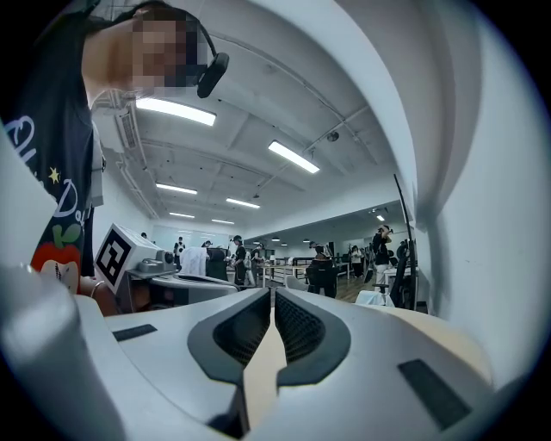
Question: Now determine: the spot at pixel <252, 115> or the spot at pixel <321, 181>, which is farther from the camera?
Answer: spot at pixel <321, 181>

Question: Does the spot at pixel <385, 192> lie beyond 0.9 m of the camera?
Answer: yes

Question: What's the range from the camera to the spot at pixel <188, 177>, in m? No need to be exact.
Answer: 3.9

